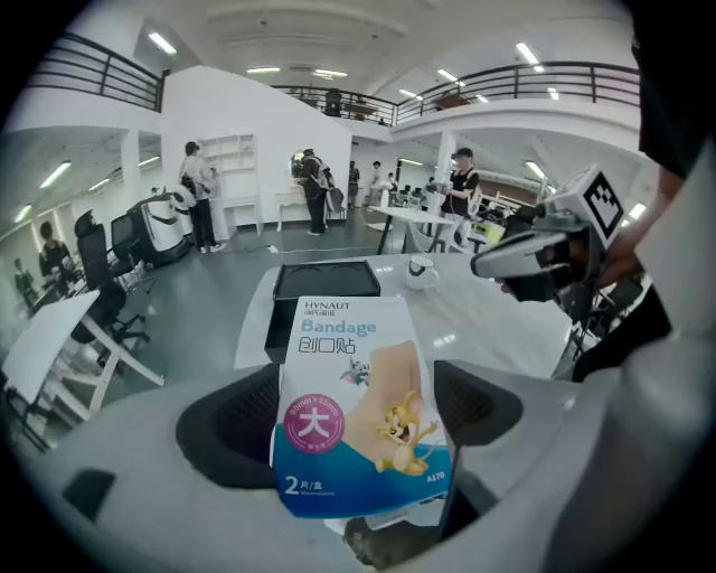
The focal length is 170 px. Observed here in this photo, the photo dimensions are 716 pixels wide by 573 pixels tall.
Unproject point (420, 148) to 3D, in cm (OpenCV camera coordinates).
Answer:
(215.9, -475.1, 485.3)

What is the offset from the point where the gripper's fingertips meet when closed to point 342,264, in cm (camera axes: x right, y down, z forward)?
(-5.4, -10.5, 36.9)

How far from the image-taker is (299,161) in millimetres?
2855

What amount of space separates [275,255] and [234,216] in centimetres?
185.5

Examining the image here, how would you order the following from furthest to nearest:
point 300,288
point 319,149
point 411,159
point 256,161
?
point 411,159
point 319,149
point 256,161
point 300,288

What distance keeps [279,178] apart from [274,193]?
30.8 centimetres

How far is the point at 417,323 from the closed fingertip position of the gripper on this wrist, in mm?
332

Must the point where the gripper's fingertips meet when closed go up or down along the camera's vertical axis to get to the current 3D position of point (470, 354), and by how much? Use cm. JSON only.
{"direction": "down", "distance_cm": 11.3}

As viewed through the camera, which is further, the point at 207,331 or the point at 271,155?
the point at 271,155

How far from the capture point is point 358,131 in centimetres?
394.8

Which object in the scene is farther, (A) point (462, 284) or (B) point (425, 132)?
(B) point (425, 132)

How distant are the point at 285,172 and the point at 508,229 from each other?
12.326ft

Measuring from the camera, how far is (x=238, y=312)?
136.8 cm

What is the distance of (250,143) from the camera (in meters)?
2.252

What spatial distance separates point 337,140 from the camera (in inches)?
113.73

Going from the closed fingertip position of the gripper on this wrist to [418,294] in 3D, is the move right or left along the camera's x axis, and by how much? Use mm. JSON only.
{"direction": "right", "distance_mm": 179}

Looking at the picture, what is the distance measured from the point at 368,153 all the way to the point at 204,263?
17.988ft

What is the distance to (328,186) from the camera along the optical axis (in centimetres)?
255.0

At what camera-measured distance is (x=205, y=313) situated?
4.194 ft

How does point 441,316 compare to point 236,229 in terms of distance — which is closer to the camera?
point 441,316

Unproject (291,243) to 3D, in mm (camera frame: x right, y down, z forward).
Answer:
(-1129, -656, 2680)

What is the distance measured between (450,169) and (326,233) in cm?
301.4

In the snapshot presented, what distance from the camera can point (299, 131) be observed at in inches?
99.25

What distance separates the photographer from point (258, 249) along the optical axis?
2.442 metres

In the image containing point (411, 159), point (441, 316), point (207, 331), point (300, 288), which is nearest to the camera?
point (300, 288)

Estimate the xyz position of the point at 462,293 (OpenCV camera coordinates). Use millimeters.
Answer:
(359, 39, 532)

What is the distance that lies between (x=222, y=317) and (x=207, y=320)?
148mm
